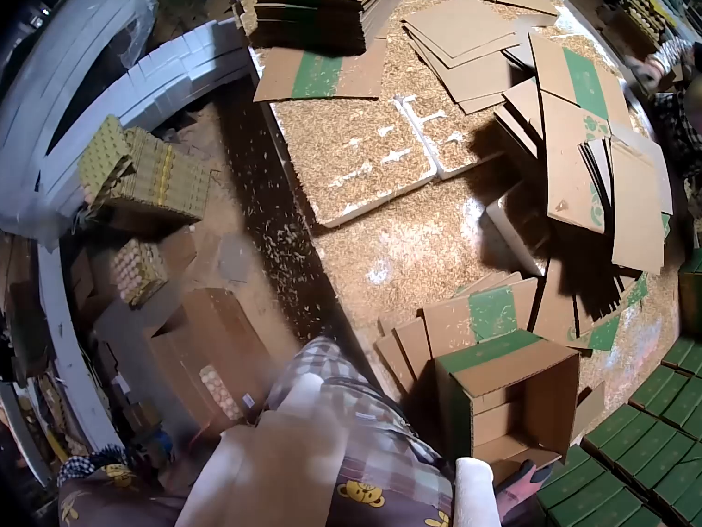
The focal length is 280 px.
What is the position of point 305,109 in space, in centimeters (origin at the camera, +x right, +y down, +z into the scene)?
(-9.9, -31.2, 51.3)

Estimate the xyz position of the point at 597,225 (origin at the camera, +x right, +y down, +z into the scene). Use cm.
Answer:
(40.9, -6.4, 33.8)

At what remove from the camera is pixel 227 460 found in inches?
6.07

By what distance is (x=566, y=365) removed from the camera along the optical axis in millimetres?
333

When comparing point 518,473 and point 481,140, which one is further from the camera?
point 481,140

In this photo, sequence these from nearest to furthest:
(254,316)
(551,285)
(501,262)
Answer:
1. (551,285)
2. (501,262)
3. (254,316)

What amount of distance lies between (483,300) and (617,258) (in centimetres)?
26.8

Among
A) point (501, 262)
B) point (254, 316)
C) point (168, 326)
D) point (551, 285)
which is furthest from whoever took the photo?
point (254, 316)

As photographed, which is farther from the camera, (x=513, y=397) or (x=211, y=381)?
(x=211, y=381)

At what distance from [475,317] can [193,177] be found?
1.379 metres

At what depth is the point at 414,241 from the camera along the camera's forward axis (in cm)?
56.4

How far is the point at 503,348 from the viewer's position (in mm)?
423

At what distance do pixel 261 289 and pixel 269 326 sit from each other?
19.0 centimetres

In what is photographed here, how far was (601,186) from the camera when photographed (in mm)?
327

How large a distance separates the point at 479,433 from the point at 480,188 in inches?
20.97

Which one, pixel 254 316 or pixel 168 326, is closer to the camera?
pixel 168 326

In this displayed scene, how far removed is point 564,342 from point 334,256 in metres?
0.526

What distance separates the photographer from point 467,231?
21.74 inches

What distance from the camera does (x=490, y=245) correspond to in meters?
0.550

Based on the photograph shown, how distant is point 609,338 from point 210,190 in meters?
1.755

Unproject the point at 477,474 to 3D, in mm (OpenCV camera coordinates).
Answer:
(122, 219, 209)

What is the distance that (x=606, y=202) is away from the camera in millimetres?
329

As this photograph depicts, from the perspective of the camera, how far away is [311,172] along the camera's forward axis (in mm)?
506
